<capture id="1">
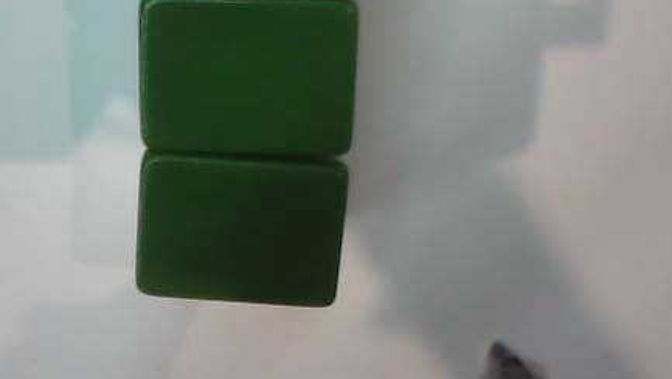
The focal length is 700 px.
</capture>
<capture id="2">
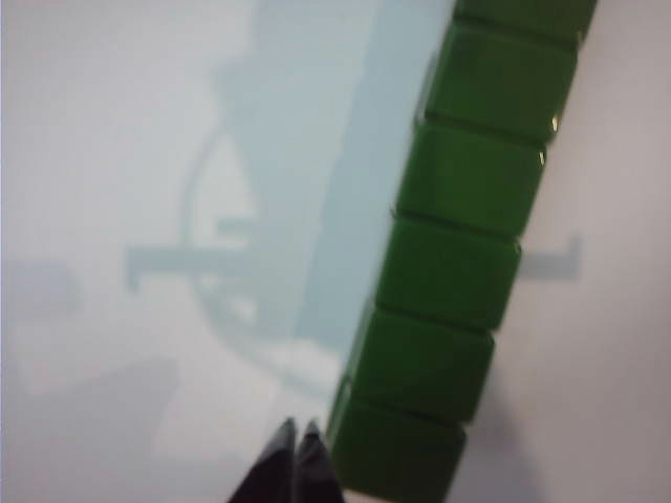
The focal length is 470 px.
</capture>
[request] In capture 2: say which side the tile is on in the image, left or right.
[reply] right
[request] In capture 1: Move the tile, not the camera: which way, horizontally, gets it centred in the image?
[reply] right
